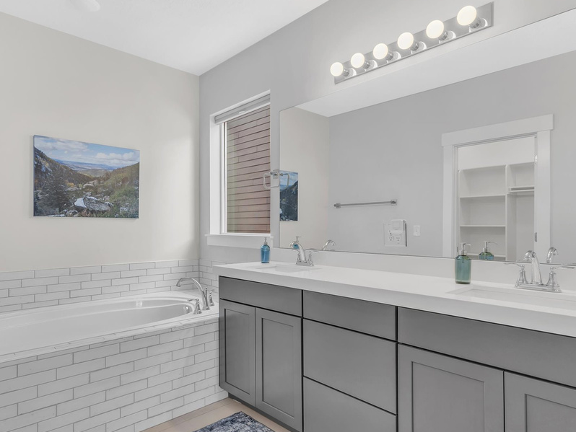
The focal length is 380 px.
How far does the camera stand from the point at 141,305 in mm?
3052

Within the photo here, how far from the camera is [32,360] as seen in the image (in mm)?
1759

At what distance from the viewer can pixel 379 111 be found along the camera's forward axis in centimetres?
236

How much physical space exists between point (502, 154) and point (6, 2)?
316 centimetres

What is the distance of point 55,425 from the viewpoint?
1814mm

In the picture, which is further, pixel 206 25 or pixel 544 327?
pixel 206 25

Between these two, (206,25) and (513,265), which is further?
(206,25)

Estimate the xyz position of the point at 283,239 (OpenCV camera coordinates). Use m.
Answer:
(-0.04, 0.18, 2.85)

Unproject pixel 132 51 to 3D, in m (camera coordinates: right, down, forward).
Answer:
(-1.33, -1.40, 3.16)

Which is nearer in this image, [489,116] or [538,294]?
[538,294]

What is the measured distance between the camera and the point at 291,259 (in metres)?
2.80

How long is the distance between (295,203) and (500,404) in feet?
5.76

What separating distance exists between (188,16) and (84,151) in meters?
1.30

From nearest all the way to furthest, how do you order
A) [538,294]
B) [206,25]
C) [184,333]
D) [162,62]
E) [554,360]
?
[554,360] → [538,294] → [184,333] → [206,25] → [162,62]

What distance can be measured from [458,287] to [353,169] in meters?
0.98

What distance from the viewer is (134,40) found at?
299 cm

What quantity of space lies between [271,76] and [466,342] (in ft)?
7.70

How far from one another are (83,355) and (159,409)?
610 mm

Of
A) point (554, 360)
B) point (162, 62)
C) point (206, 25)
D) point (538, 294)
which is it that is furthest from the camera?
point (162, 62)

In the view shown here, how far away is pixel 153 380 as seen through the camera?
2.20m

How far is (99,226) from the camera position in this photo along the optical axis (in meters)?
2.98

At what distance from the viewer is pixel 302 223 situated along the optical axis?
274 centimetres

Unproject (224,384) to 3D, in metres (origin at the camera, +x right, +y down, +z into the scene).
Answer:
(-0.44, 1.16, 2.53)
